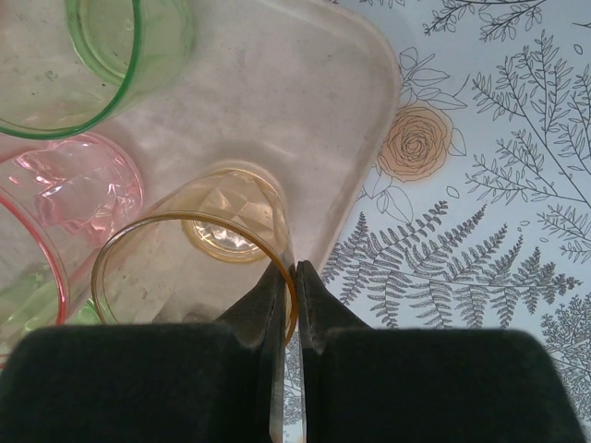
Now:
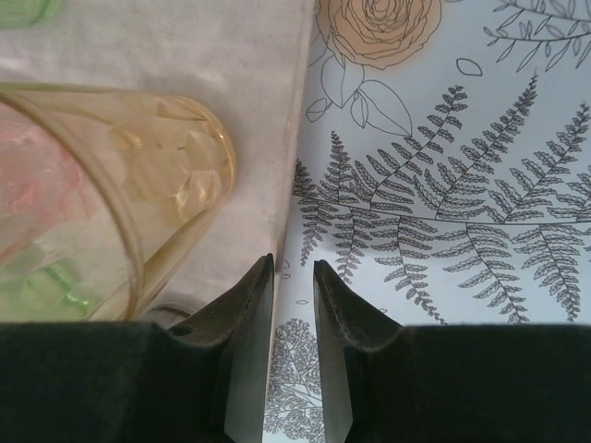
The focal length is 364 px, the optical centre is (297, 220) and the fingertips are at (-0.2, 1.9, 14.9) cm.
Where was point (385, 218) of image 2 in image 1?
[381, 270]
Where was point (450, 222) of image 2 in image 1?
[420, 278]
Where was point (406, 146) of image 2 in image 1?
[406, 229]
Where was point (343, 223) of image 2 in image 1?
[352, 270]
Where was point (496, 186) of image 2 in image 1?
[451, 260]
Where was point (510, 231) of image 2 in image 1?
[453, 286]
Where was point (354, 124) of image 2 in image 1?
[376, 210]
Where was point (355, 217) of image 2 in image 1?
[361, 267]
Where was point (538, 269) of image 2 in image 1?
[463, 310]
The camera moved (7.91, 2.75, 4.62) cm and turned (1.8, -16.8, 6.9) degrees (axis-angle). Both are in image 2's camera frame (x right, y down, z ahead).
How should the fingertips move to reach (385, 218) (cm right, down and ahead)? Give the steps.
In image 1: (381, 270)
Lens distortion: small
Without the rotation = (381, 270) rotated by (-1.8, 16.8, -6.9) degrees = (513, 270)
Shift in x = 513 - 385 = 128 px
Pixels from centre = 513 - 297 = 216 px
Depth = (focal length * move right - pixels from centre * move ahead) / shift = (364 * 7.91 - 216 * 4.62) / 128 = (2879.24 - 997.92) / 128 = 1881.32 / 128 = 14.7 cm
Right of the camera = (x - centre x) * depth / focal length = (385 - 297) * 14.7 / 364 = 3.6 cm
Down from the camera = (y - centre y) * depth / focal length = (218 - 220) * 14.7 / 364 = -0.1 cm
From the fingertips = (right, down, depth) - fingertips = (3.6, -0.1, 14.7) - (-0.2, 1.9, 14.9) = (3.8, -2.0, -0.2) cm
Between the fingers? maybe
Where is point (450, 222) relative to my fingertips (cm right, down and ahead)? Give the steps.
In image 1: (420, 278)
Lens distortion: small
Without the rotation = (420, 278) rotated by (-1.8, 16.8, -6.9) degrees = (566, 275)
Shift in x = 566 - 450 = 116 px
Pixels from centre = 566 - 297 = 269 px
Depth = (focal length * move right - pixels from centre * move ahead) / shift = (364 * 7.91 - 269 * 4.62) / 116 = (2879.24 - 1242.78) / 116 = 1636.46 / 116 = 14.1 cm
Right of the camera = (x - centre x) * depth / focal length = (450 - 297) * 14.1 / 364 = 5.9 cm
Down from the camera = (y - centre y) * depth / focal length = (222 - 220) * 14.1 / 364 = 0.1 cm
From the fingertips = (right, down, depth) - fingertips = (5.9, 0.1, 14.1) - (-0.2, 1.9, 14.9) = (6.1, -1.8, -0.8) cm
Between the fingers? no
